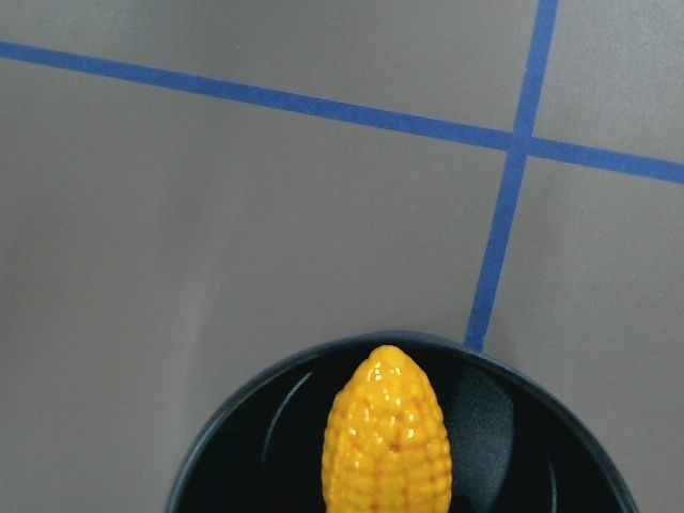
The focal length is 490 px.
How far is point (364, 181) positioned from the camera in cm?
26.8

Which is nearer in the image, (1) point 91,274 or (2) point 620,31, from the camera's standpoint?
(2) point 620,31

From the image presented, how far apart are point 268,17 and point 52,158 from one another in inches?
6.03

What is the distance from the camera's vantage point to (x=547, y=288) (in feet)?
0.826

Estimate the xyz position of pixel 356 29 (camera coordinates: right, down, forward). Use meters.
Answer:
(0.008, -0.125, 0.274)

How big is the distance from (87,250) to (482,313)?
0.743ft

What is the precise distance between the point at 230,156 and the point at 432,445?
0.187m

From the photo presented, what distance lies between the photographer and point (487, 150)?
26.0 cm

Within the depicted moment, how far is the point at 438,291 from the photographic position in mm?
259

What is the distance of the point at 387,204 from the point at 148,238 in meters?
0.138

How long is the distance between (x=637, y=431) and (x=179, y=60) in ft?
1.039

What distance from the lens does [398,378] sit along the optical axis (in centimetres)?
18.3

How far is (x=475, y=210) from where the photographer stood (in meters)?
0.259

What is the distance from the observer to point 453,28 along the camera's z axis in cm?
26.6

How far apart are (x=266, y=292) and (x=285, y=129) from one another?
0.091 m

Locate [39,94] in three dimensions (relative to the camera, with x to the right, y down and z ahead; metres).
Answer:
(-0.184, -0.097, 0.298)

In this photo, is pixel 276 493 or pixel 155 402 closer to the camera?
pixel 276 493

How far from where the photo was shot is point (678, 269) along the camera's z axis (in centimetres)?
24.4

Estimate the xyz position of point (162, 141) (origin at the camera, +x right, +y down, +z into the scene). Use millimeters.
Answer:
(-104, -66, 286)

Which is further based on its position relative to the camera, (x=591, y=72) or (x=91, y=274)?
(x=91, y=274)

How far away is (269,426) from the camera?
0.254 meters
